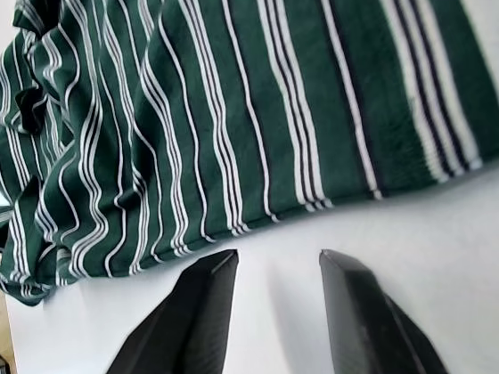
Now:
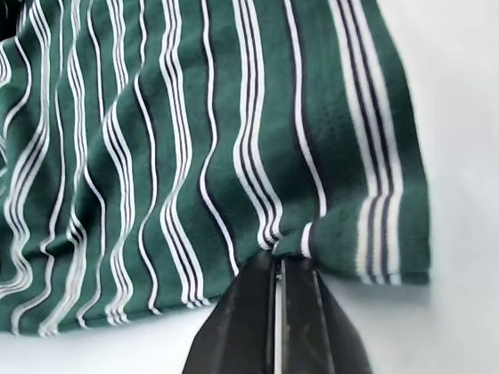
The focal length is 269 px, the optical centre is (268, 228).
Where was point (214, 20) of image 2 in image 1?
out of view
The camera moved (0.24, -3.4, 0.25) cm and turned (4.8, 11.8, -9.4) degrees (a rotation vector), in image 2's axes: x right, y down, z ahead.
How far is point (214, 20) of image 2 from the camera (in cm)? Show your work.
In image 1: out of view, so can't triangulate
Depth by eye ~ 11.2 cm
